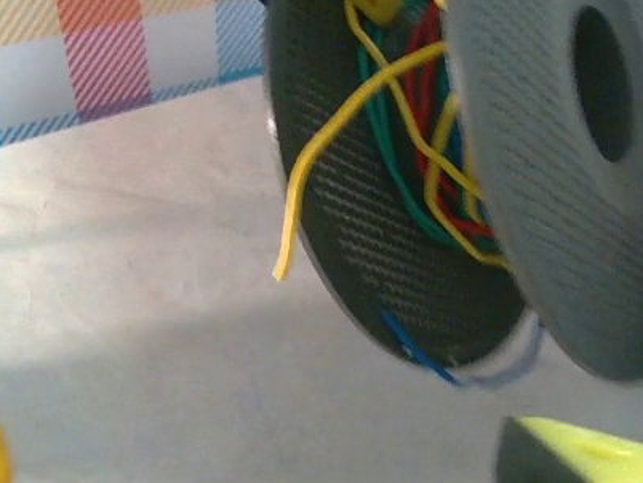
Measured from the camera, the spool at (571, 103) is 19.2 cm away.
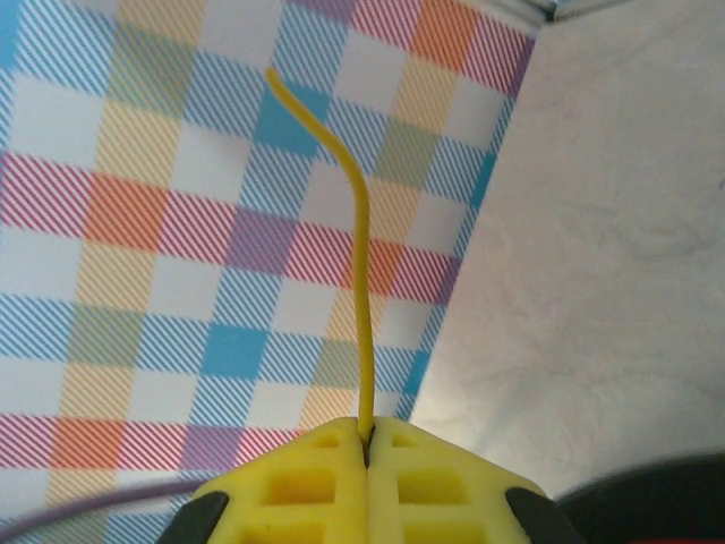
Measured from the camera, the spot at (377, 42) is 59.4 cm away.
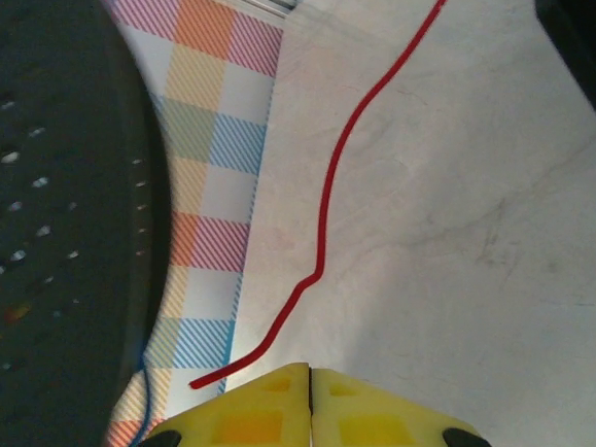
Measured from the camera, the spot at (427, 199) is 32.1 cm away.
